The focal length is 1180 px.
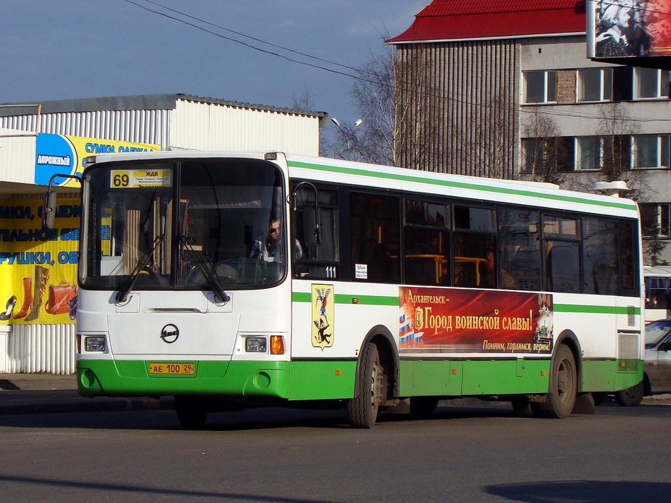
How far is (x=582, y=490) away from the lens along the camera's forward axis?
8.34 m

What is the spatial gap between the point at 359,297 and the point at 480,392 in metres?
2.76

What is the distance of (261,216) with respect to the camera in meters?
12.2

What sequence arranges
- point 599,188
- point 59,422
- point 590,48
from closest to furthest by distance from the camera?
point 59,422 < point 599,188 < point 590,48

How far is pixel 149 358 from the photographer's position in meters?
12.4

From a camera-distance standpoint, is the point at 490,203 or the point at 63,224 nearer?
the point at 490,203

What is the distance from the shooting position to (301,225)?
40.5ft

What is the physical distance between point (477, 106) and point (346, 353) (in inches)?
1709

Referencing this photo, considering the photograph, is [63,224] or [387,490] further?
[63,224]

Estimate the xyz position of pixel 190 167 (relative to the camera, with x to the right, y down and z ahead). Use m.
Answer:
(-1.53, -0.88, 12.48)

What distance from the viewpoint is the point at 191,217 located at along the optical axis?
40.6 ft

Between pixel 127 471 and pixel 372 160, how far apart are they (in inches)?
1587

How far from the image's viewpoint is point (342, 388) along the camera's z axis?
41.9ft

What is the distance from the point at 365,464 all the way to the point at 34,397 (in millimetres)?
10186

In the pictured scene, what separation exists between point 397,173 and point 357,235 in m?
1.26

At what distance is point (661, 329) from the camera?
22938 millimetres

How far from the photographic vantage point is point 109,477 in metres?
8.78

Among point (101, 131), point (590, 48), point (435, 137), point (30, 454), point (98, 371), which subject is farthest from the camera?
point (435, 137)

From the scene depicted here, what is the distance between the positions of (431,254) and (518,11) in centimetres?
4475

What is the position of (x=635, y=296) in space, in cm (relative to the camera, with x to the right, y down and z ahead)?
(471, 70, 1858)

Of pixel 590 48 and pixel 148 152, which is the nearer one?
pixel 148 152

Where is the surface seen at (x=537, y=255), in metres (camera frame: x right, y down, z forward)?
(2.80, 0.05, 16.38)

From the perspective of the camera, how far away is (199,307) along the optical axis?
1221 centimetres
